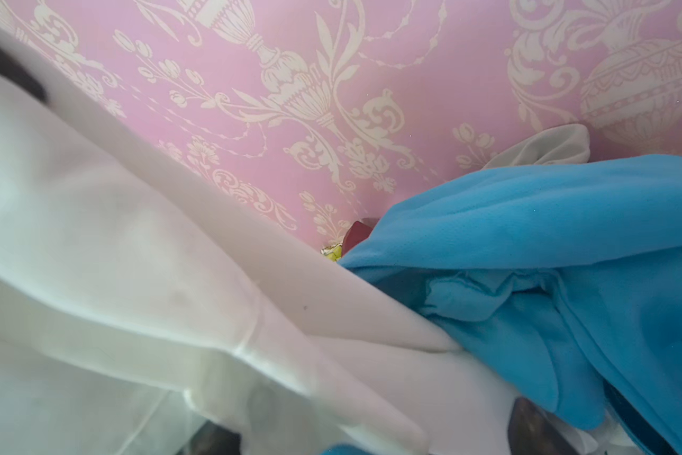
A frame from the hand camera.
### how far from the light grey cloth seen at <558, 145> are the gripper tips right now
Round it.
roughly 32 cm

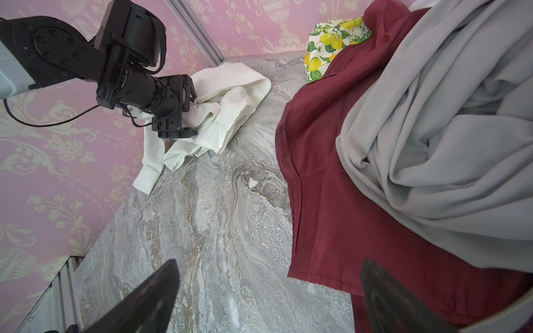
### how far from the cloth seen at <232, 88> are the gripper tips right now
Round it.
roughly 41 cm

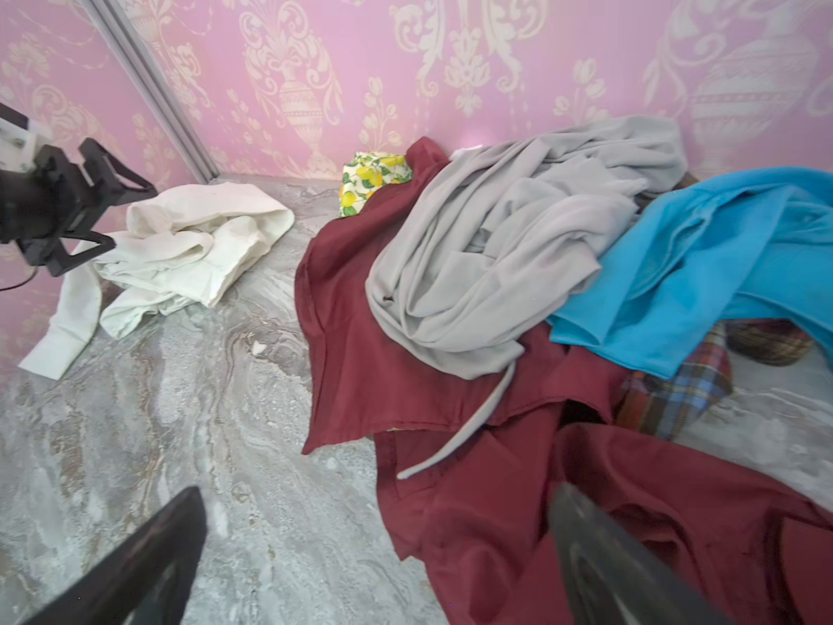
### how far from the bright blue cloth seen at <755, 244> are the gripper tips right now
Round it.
roughly 31 cm

